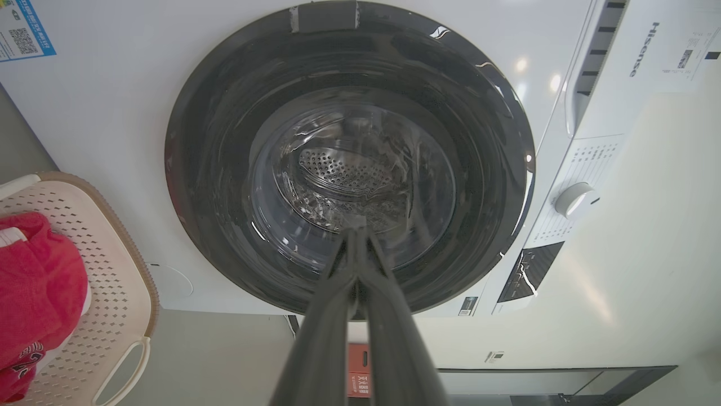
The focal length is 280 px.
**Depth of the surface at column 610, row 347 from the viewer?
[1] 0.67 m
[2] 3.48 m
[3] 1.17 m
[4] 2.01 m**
[3]

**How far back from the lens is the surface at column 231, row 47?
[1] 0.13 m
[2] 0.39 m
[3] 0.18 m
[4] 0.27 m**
[4]

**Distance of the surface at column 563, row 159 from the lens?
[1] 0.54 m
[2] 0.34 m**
[2]

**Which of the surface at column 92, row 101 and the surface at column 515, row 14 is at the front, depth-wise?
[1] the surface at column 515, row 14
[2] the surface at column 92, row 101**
[1]

